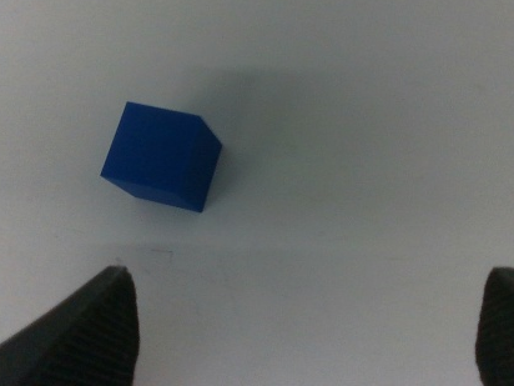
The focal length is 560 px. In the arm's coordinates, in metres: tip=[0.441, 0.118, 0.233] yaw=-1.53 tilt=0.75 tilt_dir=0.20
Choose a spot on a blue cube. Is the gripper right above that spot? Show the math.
Blue cube: pixel (160, 163)
Spot straight below the gripper: (346, 366)
Gap right in the image ~ -0.102 m
Gap up in the image ~ 0.110 m
Image right, in the arm's axes = (cos(yaw), sin(yaw)) = (cos(-1.53), sin(-1.53)) = (0.041, -0.999)
Image up, in the arm's axes = (-sin(yaw), cos(yaw)) = (0.999, 0.041)
Move = gap right * image right + gap up * image up = -0.102 * (0.041, -0.999) + 0.110 * (0.999, 0.041) = (0.106, 0.106) m
New position = tip + move = (0.441, 0.118) + (0.106, 0.106) = (0.547, 0.224) m
Length of the move = sqrt(0.106**2 + 0.106**2) = 0.150 m
Lined up (within 0.02 m)? 0.150 >= 0.02, so no
